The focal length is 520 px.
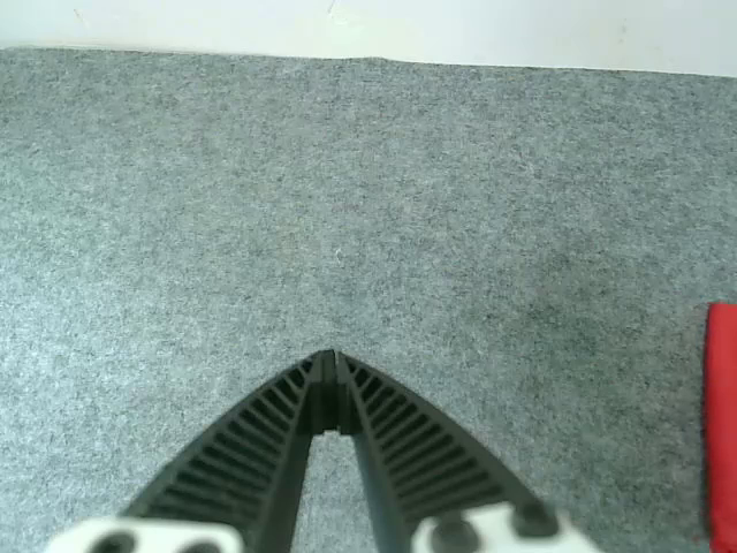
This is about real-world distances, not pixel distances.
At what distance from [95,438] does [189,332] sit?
0.093 meters

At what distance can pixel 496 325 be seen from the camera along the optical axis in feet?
1.177

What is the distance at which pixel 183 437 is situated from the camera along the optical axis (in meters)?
0.350

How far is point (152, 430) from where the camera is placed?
35.4 cm

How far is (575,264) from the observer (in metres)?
0.370

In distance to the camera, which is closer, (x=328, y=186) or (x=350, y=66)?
(x=328, y=186)

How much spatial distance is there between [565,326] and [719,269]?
4.50 inches

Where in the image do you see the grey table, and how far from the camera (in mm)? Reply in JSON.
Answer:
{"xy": [174, 173], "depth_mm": 432}

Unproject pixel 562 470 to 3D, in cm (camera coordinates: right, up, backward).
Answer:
(12.1, -11.9, -32.1)

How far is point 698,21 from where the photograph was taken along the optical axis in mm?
377

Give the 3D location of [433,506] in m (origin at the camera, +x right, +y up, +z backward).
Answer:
(0.011, -0.036, -0.082)

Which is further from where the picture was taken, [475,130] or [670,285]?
[475,130]

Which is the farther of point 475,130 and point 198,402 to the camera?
point 475,130

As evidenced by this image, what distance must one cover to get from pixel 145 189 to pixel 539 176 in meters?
0.315

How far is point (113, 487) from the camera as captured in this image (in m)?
0.342

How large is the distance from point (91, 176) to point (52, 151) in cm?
5.0

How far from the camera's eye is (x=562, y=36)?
407mm

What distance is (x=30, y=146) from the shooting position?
1.498 ft
